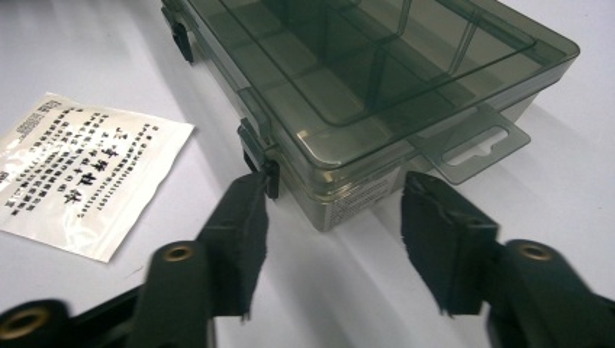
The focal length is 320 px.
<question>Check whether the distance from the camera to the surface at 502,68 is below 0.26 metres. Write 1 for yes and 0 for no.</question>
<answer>1</answer>
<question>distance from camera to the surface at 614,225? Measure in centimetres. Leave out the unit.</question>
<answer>13.9</answer>
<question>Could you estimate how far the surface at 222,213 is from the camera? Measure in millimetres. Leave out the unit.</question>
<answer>75</answer>
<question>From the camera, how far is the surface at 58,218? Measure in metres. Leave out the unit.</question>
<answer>0.139</answer>
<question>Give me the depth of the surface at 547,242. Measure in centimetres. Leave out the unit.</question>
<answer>13.4</answer>
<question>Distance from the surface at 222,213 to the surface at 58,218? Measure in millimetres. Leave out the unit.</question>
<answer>111</answer>
